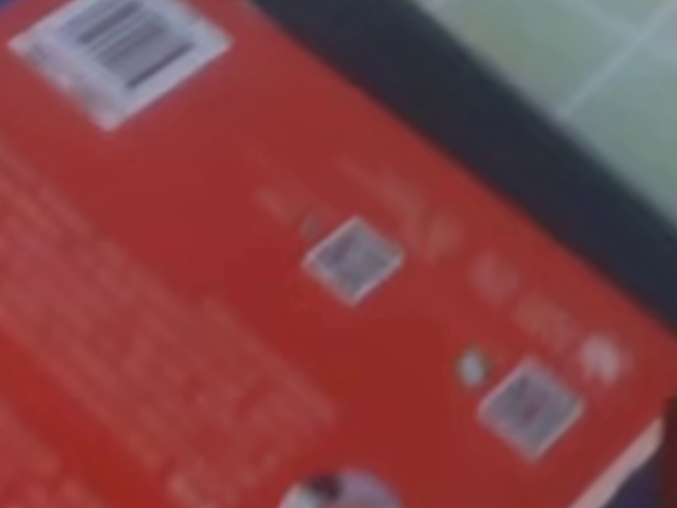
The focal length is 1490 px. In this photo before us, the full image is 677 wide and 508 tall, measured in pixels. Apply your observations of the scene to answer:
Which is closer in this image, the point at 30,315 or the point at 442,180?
the point at 30,315

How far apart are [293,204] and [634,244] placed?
74 millimetres

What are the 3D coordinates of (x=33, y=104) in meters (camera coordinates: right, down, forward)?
(-0.066, -0.032, 0.322)

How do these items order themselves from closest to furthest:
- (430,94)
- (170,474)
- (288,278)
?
1. (170,474)
2. (288,278)
3. (430,94)

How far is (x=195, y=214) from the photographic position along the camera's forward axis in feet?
1.006

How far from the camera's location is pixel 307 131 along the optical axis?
1.059 feet

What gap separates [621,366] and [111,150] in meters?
0.115

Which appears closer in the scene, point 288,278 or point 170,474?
point 170,474

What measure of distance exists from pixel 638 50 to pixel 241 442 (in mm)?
168

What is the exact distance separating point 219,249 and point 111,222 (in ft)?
0.075

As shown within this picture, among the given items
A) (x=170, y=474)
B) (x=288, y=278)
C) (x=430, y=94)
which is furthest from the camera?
(x=430, y=94)

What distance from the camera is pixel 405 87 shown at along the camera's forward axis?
1.106 ft

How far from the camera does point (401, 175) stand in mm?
316

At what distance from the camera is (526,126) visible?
0.335m

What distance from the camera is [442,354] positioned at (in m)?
0.290

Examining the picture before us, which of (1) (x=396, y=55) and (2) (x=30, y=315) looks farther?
(1) (x=396, y=55)

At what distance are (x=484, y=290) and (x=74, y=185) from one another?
3.44 inches

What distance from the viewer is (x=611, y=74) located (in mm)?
377

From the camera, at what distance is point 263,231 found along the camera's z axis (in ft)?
1.001

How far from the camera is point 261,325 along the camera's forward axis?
29.1cm

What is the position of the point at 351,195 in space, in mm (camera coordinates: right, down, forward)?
(3, -12, 312)

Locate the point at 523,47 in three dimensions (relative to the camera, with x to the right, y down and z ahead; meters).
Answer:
(0.047, -0.053, 0.380)

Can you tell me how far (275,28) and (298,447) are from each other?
0.110 meters
